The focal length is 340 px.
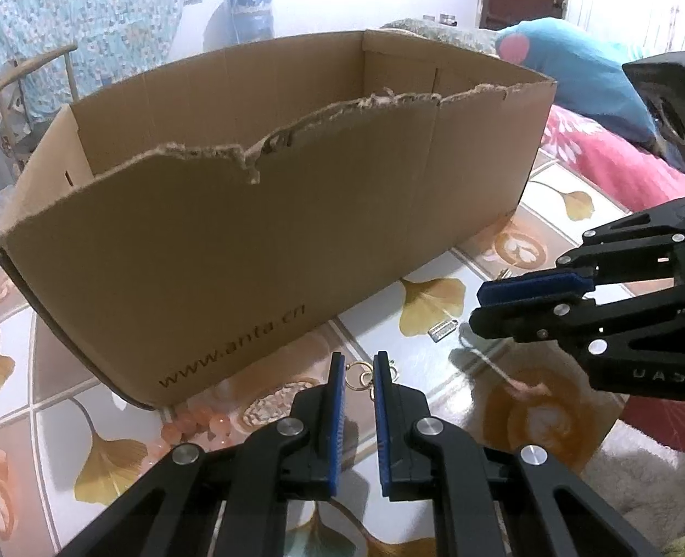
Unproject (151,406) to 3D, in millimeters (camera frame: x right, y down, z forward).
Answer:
(-91, 60, 133)

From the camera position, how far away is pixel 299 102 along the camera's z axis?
1.010 feet

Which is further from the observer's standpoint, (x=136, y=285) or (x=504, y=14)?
(x=504, y=14)

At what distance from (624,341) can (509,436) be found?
0.237 feet

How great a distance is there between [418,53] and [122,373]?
321mm

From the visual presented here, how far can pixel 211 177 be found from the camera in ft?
0.283

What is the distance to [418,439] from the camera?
0.244ft

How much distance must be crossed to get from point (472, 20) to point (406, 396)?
3251mm

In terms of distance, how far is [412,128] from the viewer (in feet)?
0.395

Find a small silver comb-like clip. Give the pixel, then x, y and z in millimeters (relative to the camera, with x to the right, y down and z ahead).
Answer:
[441, 329], at (53, 27, 173)

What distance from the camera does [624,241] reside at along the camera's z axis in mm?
120

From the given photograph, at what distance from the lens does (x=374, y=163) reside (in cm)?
12.2

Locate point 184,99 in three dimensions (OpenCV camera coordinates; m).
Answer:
(-0.139, -0.153, 0.239)

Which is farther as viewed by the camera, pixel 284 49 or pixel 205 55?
pixel 284 49

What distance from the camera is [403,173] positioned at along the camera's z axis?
135mm

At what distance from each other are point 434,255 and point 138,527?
0.201m

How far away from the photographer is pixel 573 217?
24.1cm

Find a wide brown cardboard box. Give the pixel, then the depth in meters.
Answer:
(270, 215), 0.108 meters

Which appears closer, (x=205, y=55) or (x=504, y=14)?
(x=205, y=55)
